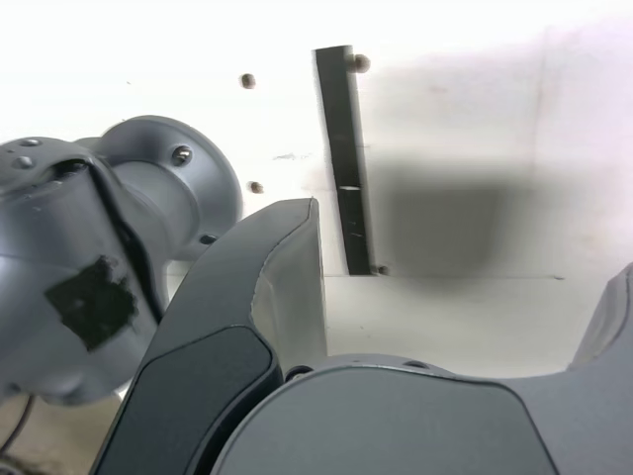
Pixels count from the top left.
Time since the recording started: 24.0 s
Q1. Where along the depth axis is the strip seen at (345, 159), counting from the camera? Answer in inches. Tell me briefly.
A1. Maybe 9.2 inches.

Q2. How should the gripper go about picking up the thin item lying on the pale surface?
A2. Grip gently across its narrow width

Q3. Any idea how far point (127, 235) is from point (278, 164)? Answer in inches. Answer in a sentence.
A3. That's roughly 3.9 inches.

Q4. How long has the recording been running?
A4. The recording has been running for 24.0 seconds.

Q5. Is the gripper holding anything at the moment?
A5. No, the gripper's fingers are open and not holding anything.

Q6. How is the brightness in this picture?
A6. Very bright, with the pale surface overexposed

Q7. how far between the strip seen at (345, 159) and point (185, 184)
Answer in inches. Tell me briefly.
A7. Roughly 3.9 inches.

